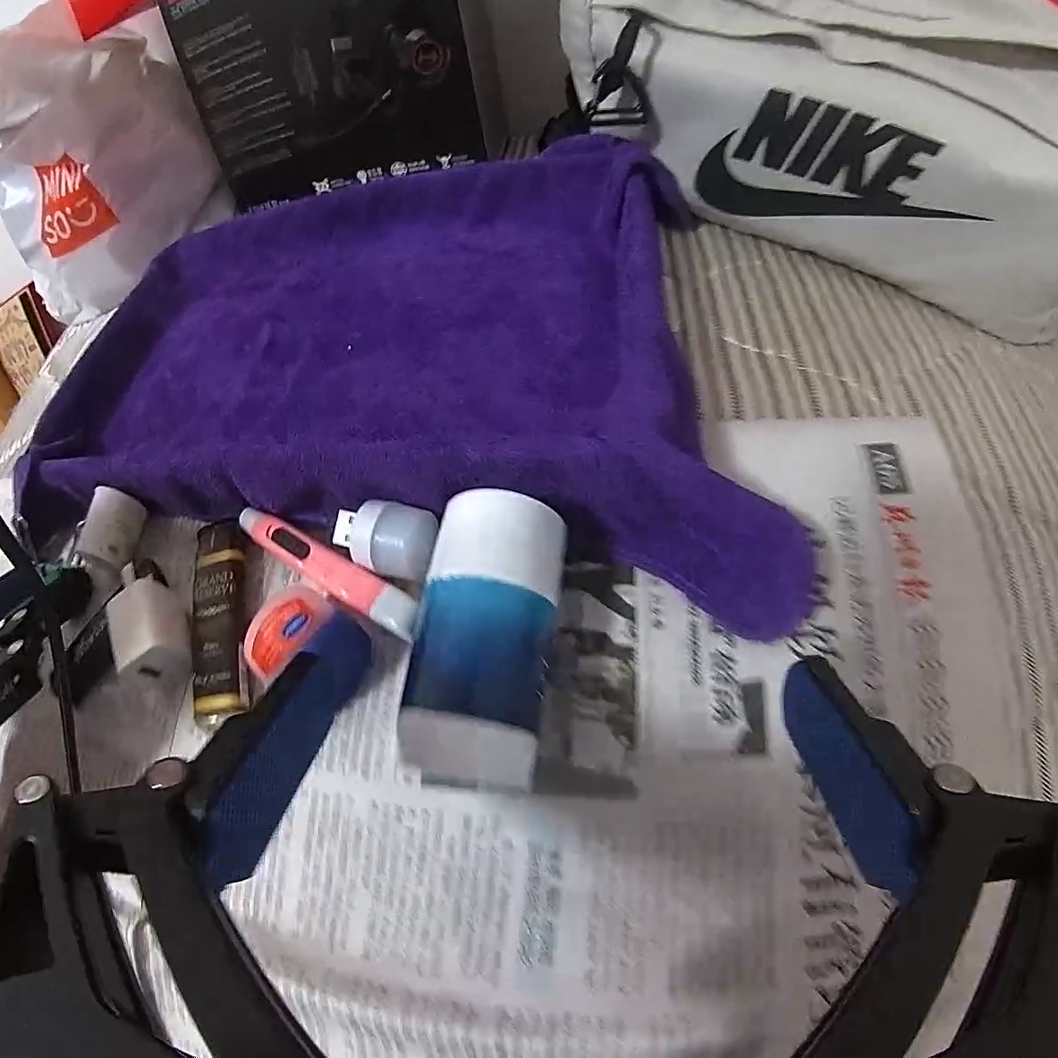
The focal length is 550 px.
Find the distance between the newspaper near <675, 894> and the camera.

roughly 11.3 cm

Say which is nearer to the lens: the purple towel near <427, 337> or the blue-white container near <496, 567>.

the blue-white container

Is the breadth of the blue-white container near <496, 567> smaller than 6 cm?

yes

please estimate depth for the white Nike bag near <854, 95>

roughly 16.2 cm

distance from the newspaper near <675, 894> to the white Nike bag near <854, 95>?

roughly 29.6 cm

